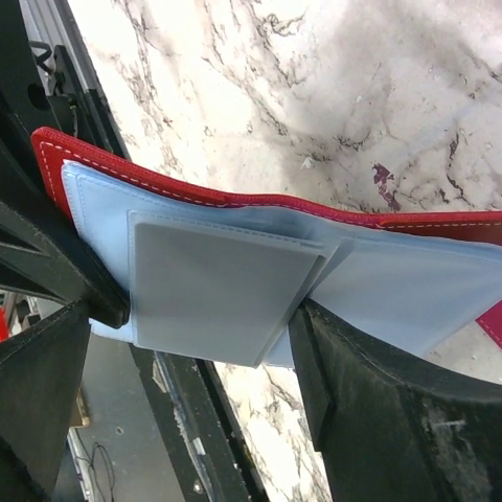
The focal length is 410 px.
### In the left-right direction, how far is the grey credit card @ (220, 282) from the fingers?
0.4 inches to the right

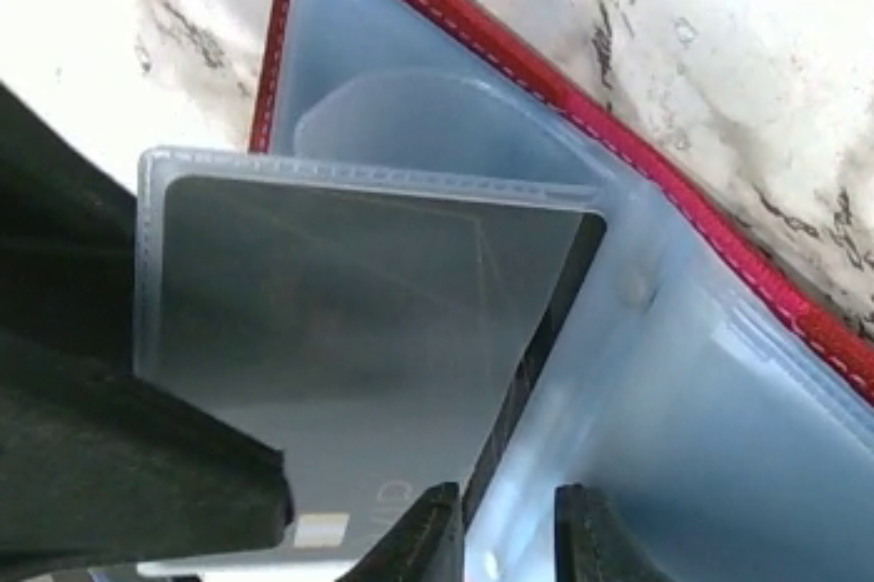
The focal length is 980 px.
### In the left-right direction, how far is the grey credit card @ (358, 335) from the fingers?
0.8 inches to the left

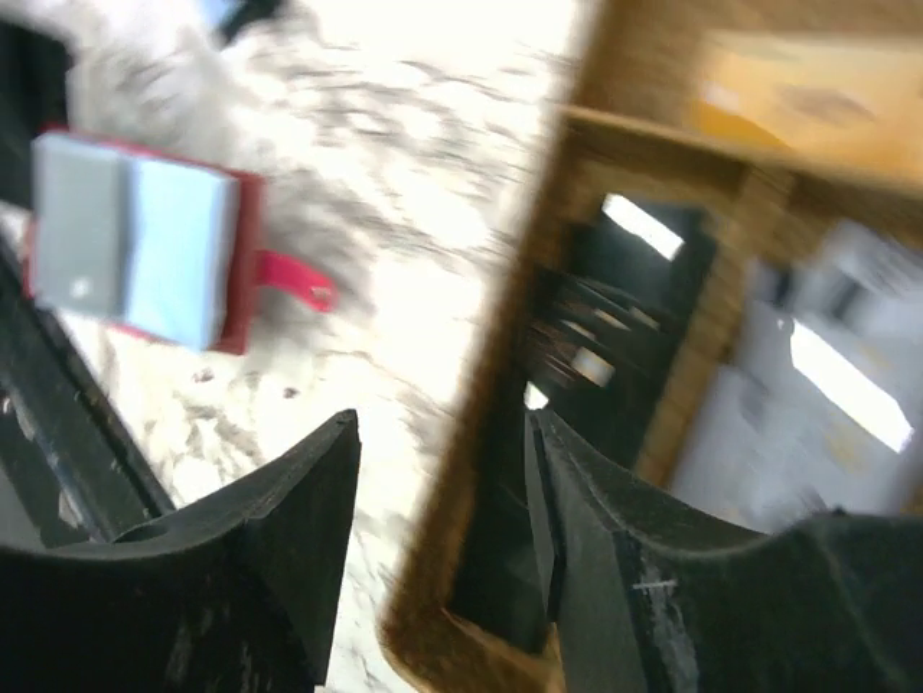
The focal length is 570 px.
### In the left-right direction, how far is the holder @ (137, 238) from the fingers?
6.8 inches to the left

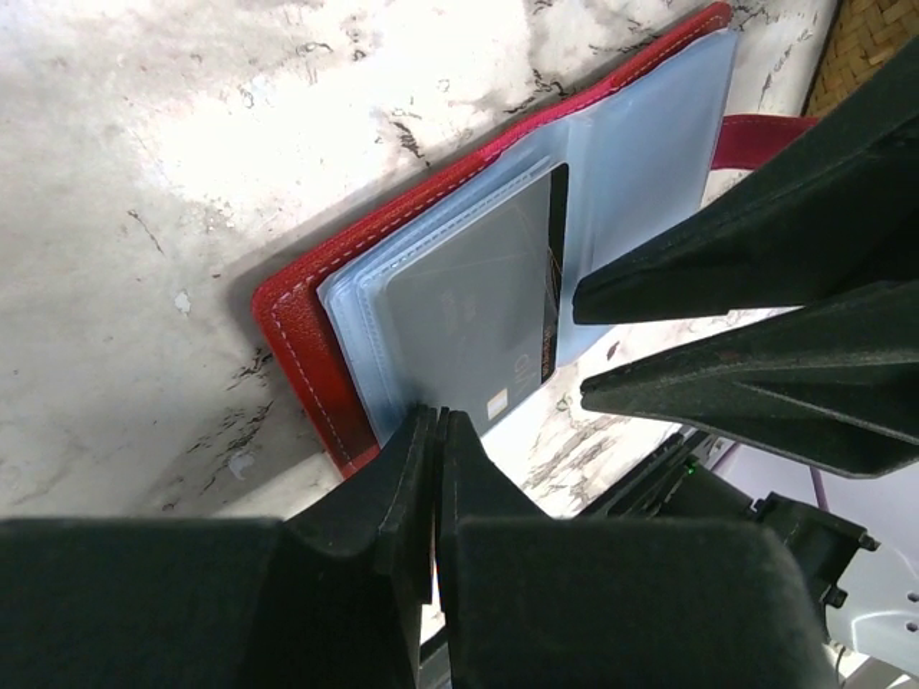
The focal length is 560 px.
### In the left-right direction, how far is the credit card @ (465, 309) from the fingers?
0.3 inches to the right

